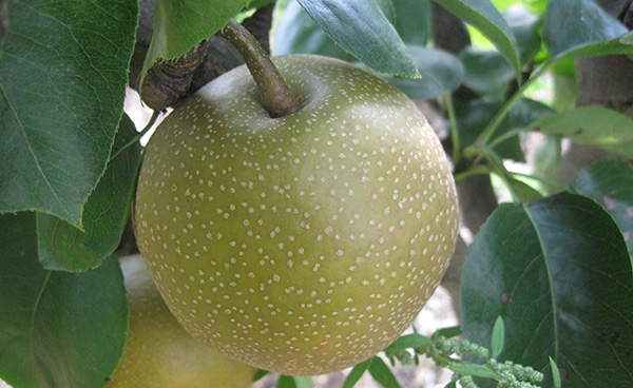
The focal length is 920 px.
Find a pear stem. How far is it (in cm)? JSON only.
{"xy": [262, 72], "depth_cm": 23.5}
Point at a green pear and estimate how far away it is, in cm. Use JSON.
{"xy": [295, 216], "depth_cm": 22.0}
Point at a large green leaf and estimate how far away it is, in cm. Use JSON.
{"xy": [95, 214], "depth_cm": 24.6}
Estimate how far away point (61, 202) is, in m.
0.20
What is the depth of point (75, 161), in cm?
20.8
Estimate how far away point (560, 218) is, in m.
0.30
